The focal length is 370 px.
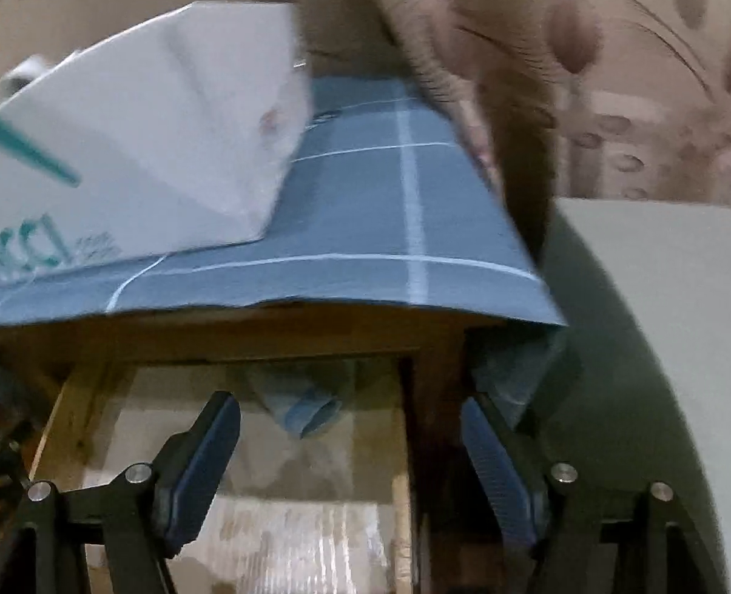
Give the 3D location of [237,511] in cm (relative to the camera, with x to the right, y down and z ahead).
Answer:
(-11.1, 18.9, 27.6)

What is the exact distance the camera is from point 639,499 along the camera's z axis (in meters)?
0.061

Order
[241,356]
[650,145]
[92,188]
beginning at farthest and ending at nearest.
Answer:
[650,145]
[241,356]
[92,188]

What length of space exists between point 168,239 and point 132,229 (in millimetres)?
21

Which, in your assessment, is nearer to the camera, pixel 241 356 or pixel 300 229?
pixel 300 229

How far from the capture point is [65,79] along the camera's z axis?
0.100 meters

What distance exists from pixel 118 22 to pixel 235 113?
0.459 m

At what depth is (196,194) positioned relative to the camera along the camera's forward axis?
14.9 cm

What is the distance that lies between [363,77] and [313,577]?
530 millimetres

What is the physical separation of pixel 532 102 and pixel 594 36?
0.367 ft

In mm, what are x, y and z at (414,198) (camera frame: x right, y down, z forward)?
(24, -48, 178)

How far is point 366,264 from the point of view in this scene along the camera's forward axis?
136 millimetres

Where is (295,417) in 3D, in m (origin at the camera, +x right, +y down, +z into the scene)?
(-0.060, 0.104, 0.308)

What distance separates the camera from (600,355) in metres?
0.185

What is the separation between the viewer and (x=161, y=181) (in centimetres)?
14.2

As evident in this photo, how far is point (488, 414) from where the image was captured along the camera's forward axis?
0.093 metres

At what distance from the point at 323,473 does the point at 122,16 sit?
0.623 meters

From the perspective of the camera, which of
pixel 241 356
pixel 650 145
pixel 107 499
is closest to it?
pixel 107 499

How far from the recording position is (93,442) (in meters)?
0.322

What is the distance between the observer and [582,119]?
0.311 metres

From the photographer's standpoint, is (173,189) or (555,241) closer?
(173,189)

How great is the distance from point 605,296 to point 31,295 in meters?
0.330

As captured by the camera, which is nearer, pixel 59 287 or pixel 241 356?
pixel 59 287
